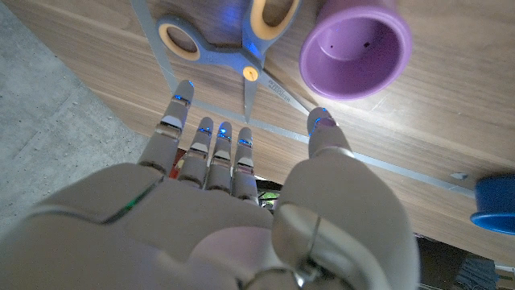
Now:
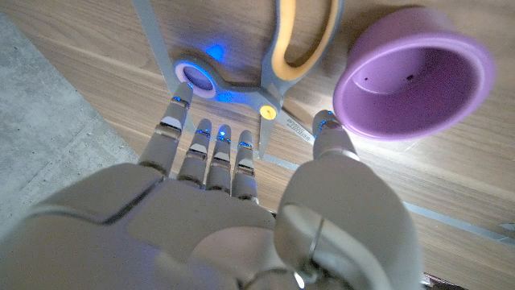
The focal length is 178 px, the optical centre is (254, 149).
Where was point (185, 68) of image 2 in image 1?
[168, 29]
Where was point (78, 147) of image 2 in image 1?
[65, 117]
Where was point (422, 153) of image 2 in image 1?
[387, 111]
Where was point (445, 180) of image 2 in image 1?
[406, 135]
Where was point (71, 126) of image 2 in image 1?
[55, 95]
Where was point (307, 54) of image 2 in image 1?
[283, 13]
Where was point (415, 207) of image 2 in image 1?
[385, 164]
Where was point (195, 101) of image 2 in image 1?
[180, 65]
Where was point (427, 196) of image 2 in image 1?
[393, 152]
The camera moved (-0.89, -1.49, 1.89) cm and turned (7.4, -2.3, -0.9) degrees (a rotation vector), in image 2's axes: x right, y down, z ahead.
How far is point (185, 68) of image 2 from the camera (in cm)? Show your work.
Same point in image 1: (168, 29)
Lens distortion: small, but non-square pixels can throw off triangulation
Estimated depth ≈ 18.2 cm
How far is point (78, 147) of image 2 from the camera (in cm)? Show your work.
Same point in image 1: (65, 117)
Lens distortion: small
Without the rotation = (65, 117) rotated by (-7.4, 2.3, 0.9) degrees = (83, 138)
Shift in y = 138 - 147 = -9 px, too small to triangulate
Estimated depth ≈ 34.7 cm
